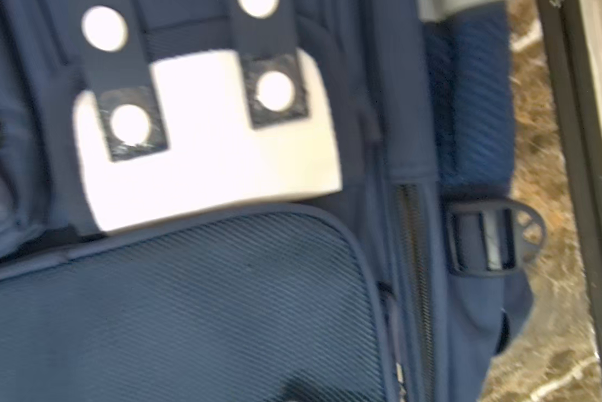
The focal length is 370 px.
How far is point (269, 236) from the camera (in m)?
0.154
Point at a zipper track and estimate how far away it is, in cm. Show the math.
Location: (414, 235)
Edges: (408, 184), (434, 393)
Span in the image = sqrt((434 - 408)**2 + (393 - 184)**2) = 211 px
Actual span ~ 9.1 cm
Depth = focal length * actual span / span in the image = 370 * 9.1 / 211 = 16.0 cm
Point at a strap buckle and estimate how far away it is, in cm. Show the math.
Location: (494, 230)
Edges: (494, 199), (497, 276)
Span in the image = sqrt((497 - 494)**2 + (276 - 199)**2) = 77 px
Actual span ~ 3.1 cm
Depth = focal length * actual span / span in the image = 370 * 3.1 / 77 = 14.9 cm
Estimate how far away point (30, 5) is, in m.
0.140
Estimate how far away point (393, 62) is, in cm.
14.8
